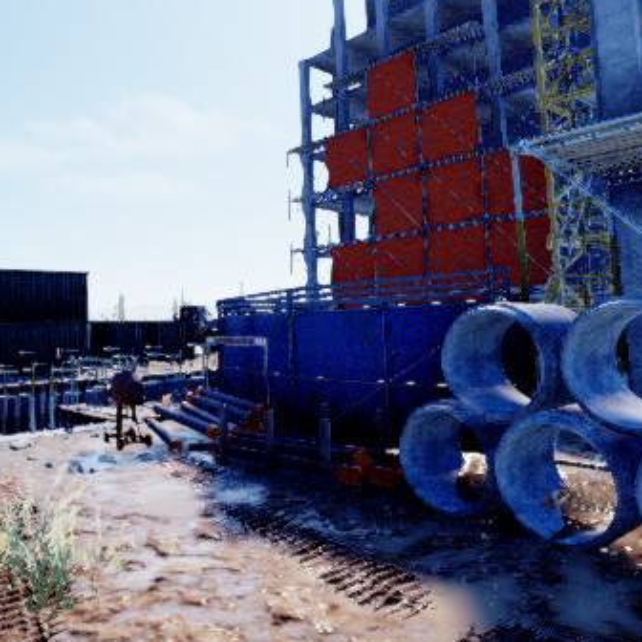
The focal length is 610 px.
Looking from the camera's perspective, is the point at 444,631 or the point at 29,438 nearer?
the point at 444,631

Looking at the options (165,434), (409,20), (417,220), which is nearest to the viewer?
(165,434)

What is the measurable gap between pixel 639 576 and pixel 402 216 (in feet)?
117

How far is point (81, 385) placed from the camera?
84.2 feet

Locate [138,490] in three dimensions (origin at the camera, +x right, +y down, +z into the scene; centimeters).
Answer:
(-244, 219, 808)

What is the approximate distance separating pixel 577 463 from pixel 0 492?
699cm

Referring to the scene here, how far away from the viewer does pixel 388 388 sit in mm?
9506

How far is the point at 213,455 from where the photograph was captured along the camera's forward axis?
401 inches

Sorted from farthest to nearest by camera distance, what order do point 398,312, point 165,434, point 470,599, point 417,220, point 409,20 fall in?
1. point 409,20
2. point 417,220
3. point 165,434
4. point 398,312
5. point 470,599

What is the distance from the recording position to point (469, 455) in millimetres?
8555

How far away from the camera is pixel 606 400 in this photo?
6504 millimetres

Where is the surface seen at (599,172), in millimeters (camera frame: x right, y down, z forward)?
(4254, -2370, 10013)

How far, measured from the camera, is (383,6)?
42888 millimetres

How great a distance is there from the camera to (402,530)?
6.94 metres

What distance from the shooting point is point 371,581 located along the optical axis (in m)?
5.49

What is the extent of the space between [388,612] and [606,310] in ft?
10.9

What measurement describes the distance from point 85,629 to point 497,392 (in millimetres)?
4979

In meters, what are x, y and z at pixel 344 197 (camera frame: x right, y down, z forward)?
(1.58, -9.41, 45.77)

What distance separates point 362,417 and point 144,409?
26.5ft

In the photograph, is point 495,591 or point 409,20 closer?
point 495,591

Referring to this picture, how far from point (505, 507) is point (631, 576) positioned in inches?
62.2

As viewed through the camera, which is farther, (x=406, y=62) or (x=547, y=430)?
(x=406, y=62)

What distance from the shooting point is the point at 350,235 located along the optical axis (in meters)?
45.6
